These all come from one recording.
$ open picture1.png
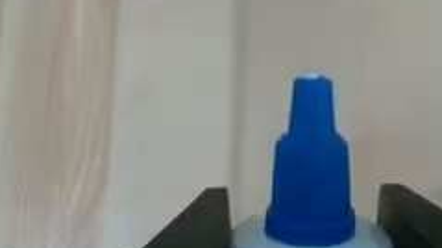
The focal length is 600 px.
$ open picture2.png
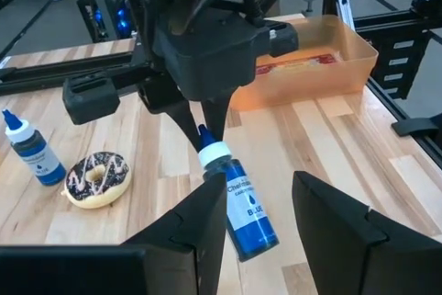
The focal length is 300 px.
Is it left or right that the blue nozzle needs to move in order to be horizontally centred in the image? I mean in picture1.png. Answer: left
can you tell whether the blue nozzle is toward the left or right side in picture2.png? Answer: left
